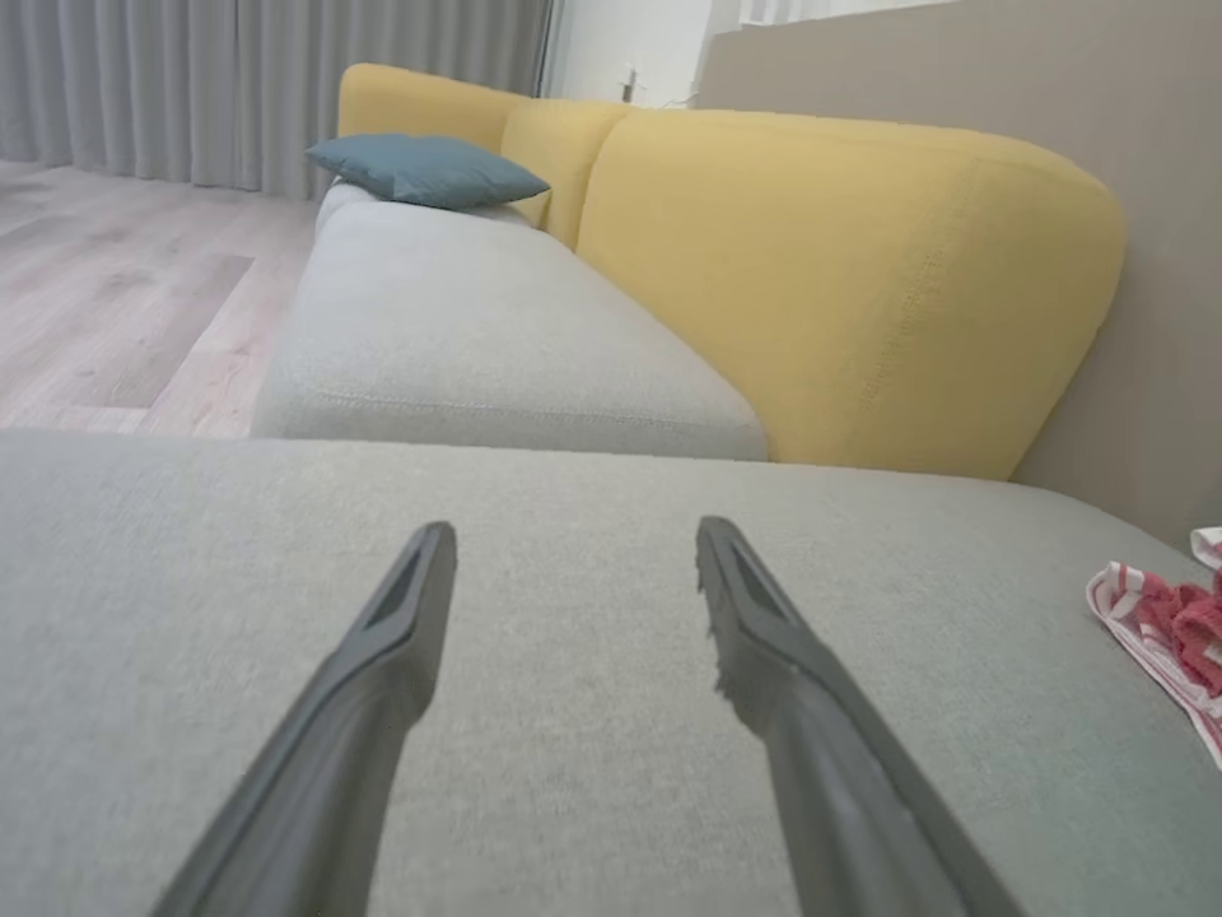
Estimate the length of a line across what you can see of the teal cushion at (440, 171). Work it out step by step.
True size ~ 65.4 cm
Endpoints: (308, 151), (547, 188)
Size in the image = sqrt((547 - 308)**2 + (188 - 151)**2) = 242 px
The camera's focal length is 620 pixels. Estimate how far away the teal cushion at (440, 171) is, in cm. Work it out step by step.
Depth = focal length * true size / size in the image = 620 * 65.4 / 242 = 167.6 cm
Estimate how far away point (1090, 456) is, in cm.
72.8
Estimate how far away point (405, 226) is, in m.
1.160
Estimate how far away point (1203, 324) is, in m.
0.624
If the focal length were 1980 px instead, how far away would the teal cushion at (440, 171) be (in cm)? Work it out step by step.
Depth = focal length * true size / size in the image = 1980 * 65.4 / 242 = 535.1 cm
